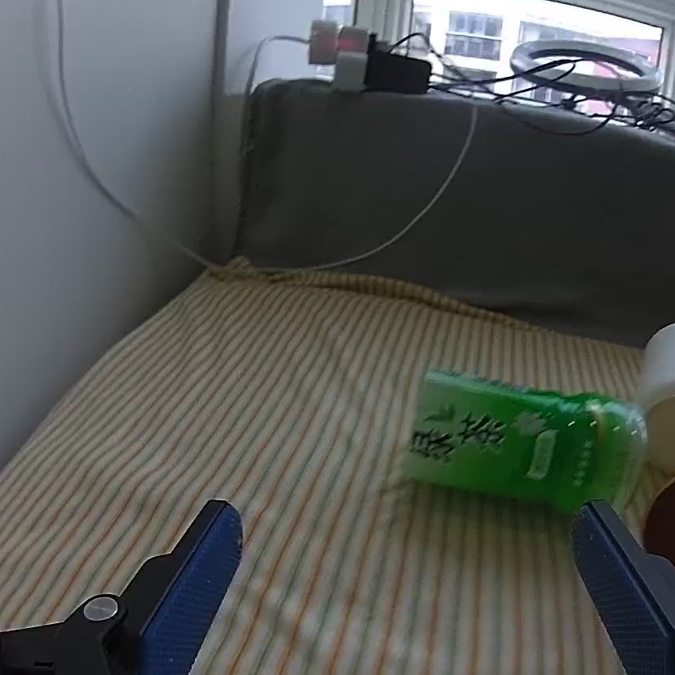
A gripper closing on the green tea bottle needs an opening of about 0.054 m.
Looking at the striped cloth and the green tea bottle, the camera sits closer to the striped cloth.
